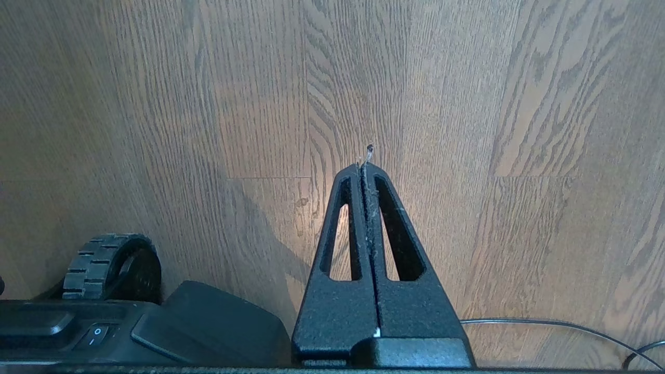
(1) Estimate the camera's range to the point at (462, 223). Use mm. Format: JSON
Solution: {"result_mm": 500}
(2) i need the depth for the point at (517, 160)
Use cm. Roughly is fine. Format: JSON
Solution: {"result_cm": 46}
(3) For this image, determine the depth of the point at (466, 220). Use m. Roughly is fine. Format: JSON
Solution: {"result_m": 0.50}
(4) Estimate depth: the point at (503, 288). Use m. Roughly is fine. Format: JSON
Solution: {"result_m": 0.55}
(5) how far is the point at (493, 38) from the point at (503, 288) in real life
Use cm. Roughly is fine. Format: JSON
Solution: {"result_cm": 38}
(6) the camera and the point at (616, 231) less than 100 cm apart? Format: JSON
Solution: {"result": true}
